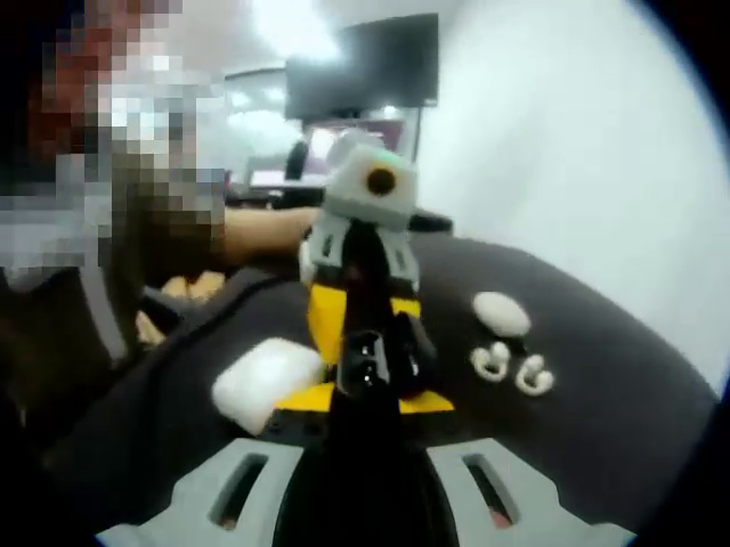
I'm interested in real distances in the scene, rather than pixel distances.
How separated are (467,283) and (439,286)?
0.057 m

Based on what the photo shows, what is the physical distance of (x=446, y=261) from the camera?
1.369ft

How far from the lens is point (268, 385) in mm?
96

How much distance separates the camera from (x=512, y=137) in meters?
0.691

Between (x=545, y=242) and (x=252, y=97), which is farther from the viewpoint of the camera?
(x=252, y=97)

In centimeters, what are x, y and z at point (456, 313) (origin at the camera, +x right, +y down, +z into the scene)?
(9.0, 3.9, 22.7)

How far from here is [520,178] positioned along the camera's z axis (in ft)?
2.271

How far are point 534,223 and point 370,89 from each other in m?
0.684

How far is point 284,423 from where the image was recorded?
0.226ft

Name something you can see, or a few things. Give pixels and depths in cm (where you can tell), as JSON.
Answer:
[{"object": "bare forearm", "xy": [257, 234], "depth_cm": 31.2}, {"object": "white oval case", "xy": [501, 312], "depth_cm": 18.4}, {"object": "dark monitor", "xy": [363, 63]}]

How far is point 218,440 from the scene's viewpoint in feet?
0.251

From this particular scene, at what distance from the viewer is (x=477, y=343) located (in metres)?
0.179

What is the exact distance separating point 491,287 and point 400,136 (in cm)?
56.9

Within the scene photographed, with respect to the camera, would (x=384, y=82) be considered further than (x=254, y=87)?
No

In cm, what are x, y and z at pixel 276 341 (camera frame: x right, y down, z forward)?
(-5.1, 3.8, 12.7)

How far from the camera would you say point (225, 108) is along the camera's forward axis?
71.63 inches

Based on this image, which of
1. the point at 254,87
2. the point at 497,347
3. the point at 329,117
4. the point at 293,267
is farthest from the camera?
the point at 254,87

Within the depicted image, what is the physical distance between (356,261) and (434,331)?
8.7 cm
